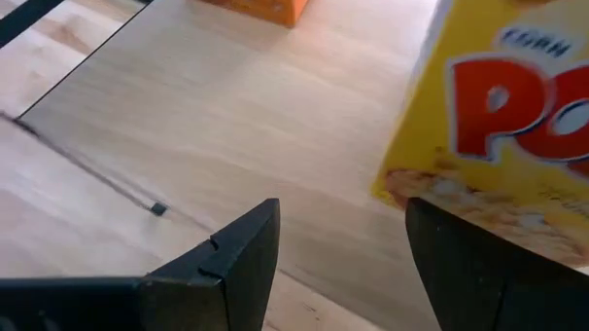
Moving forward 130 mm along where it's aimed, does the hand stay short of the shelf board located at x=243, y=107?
No
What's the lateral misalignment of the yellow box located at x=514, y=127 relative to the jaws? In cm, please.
Right by 3.0 cm
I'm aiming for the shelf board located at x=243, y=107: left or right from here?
Left
